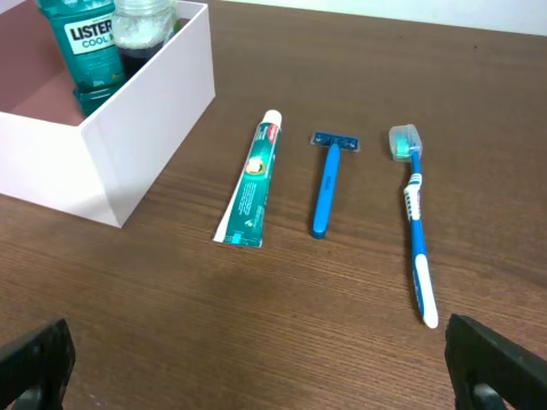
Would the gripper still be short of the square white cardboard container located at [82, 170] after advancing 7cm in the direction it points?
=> Yes
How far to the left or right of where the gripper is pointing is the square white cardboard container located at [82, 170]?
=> Close to 10.7cm left.
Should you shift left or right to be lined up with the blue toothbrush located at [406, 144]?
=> The answer is right.
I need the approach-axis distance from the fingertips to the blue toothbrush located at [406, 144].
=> Something like 24.8cm.
